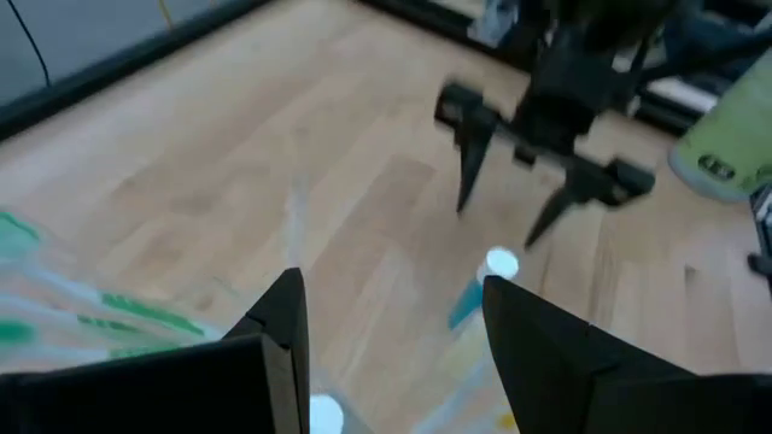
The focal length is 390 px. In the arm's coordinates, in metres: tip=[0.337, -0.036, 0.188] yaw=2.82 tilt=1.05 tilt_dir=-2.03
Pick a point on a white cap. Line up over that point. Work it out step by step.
White cap: at (502, 264)
Going straight down, the gripper lands at: (338, 433)
Error right in the picture ~ 0.092 m
Error up in the picture ~ 0.088 m
Picture right, in the arm's axes = (cos(yaw), sin(yaw)) = (cos(2.82), sin(2.82)) = (-0.949, 0.316)
Picture up, in the arm's axes = (-sin(yaw), cos(yaw)) = (-0.316, -0.949)
Move = error right * picture right + error up * picture up = 0.092 * (-0.949, 0.316) + 0.088 * (-0.316, -0.949) = (-0.115, -0.054) m
Goal = tip + move = (0.337, -0.036) + (-0.115, -0.054) = (0.222, -0.090) m
Distance to move = sqrt((-0.115)**2 + (-0.054)**2) = 0.127 m
Already lined up (within 0.02 m)? 0.127 >= 0.02, so no
